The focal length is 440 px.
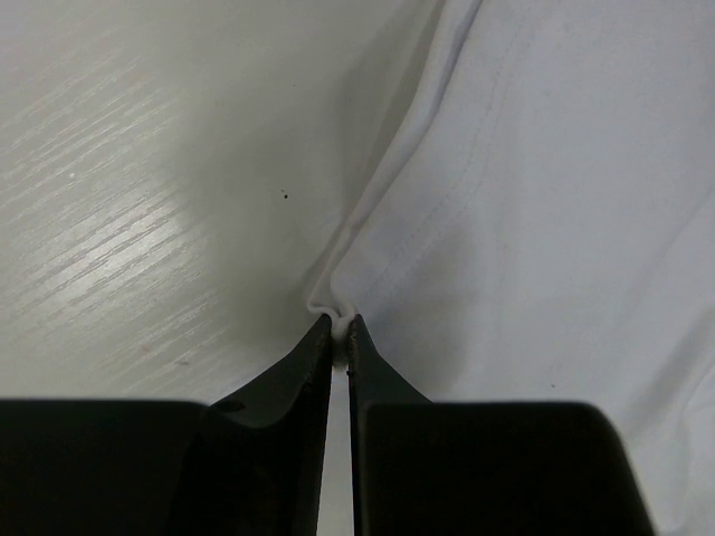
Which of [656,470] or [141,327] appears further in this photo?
[656,470]

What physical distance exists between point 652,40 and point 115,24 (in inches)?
6.36

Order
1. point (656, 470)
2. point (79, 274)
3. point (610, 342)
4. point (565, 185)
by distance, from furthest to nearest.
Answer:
1. point (656, 470)
2. point (610, 342)
3. point (565, 185)
4. point (79, 274)

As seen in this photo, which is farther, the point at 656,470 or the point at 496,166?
the point at 656,470

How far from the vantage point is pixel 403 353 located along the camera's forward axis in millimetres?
159

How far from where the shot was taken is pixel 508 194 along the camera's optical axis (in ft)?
0.485

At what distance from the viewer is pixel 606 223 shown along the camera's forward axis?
0.161 m

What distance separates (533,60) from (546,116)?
18 mm

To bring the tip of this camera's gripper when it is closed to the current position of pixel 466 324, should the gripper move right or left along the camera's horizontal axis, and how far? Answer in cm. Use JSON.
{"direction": "right", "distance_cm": 4.5}

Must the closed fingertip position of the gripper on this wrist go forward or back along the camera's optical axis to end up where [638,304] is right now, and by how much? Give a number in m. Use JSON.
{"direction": "forward", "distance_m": 0.027}

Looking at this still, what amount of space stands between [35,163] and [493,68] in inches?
5.24

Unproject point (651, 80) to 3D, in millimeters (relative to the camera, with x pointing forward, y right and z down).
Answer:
(146, 99, -65)

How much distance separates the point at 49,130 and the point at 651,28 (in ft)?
0.599

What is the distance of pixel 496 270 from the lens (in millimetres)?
155

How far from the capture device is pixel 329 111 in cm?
12.8

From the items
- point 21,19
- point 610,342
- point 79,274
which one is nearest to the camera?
point 21,19

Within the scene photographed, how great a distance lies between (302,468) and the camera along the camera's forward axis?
0.060 meters

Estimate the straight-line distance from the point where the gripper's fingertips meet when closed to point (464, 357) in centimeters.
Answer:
5.0

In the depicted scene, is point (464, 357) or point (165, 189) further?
point (464, 357)

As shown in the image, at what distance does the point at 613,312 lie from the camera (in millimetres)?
175

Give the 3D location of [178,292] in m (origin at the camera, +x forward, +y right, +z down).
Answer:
(0.135, -0.055, 0.006)

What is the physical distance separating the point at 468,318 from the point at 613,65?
9.7 cm

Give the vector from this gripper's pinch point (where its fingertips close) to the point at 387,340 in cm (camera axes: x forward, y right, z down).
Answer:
(0.6, 1.7, 0.7)

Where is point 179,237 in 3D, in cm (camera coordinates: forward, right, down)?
(13.0, -5.3, -1.0)

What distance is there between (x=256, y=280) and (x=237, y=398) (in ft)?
0.209

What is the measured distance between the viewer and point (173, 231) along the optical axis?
0.129 metres

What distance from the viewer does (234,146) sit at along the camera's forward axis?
0.412 ft
